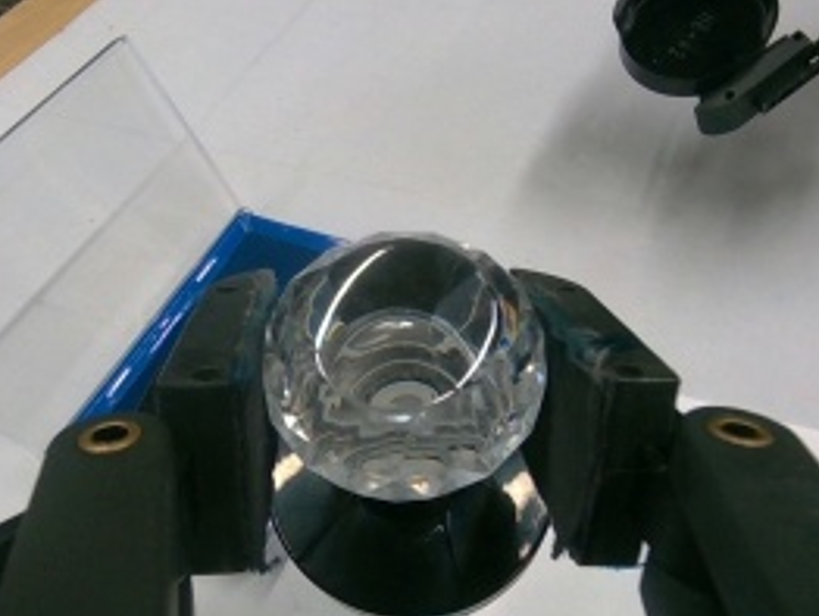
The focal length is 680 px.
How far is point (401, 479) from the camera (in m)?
0.086
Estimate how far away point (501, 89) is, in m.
0.366
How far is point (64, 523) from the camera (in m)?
0.063
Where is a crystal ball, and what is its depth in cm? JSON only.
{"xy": [445, 348], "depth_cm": 9.1}
